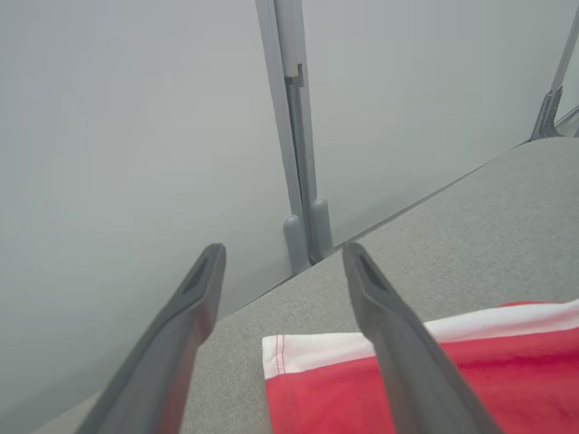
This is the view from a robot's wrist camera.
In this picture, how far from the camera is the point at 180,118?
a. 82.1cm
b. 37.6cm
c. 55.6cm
b
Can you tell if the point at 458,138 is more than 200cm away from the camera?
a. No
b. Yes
a
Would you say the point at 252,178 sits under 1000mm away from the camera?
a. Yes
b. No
a
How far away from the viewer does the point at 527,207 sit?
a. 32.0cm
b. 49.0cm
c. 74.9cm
a
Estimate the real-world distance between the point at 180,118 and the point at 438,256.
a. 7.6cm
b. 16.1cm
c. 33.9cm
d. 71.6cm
c
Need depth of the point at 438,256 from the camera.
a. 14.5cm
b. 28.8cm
b
